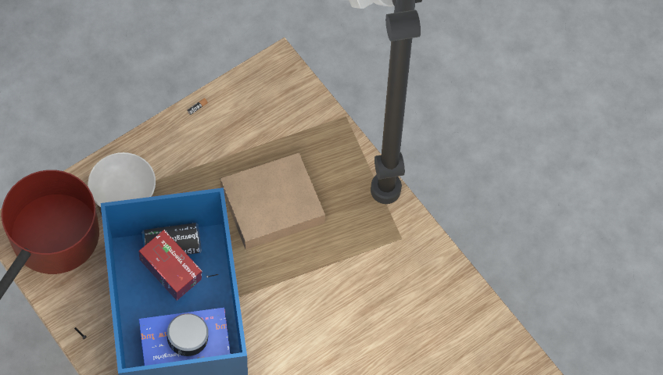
camera-to-pot at pixel column 49, row 223 distance - 3.44 meters
distance the bowl at pixel column 121, row 178 to the can at pixel column 188, row 334 - 0.46 meters
the surface at column 619, row 363 z distance from camera - 4.01 meters
